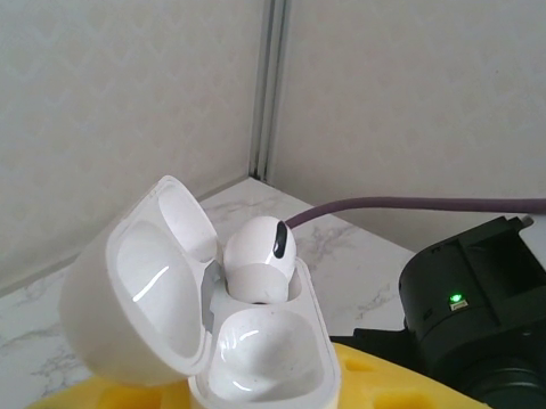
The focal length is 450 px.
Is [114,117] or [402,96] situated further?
[402,96]

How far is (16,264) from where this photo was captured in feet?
1.860

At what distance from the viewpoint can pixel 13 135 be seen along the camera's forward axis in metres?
0.497

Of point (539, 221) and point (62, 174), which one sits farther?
point (62, 174)

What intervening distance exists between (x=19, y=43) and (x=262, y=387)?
519 mm

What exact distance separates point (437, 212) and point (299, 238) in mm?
238

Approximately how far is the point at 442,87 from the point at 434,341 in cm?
57.3

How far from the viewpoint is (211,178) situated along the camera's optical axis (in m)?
0.843

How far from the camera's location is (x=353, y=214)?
33.40 inches

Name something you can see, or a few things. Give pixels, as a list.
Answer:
- white charging case (265, 408)

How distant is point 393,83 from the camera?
2.372ft

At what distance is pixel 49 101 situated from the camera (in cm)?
51.8

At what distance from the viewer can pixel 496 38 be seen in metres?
0.620

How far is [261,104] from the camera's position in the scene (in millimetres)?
858

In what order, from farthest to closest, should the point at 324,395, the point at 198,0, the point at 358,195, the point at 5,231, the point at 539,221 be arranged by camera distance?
the point at 358,195 > the point at 198,0 > the point at 5,231 > the point at 539,221 > the point at 324,395

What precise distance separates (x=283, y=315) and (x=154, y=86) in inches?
24.41

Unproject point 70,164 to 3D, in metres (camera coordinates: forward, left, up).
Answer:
(0.575, 0.264, 0.052)

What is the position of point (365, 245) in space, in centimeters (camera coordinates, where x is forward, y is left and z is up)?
(72.7, -14.9, -6.7)
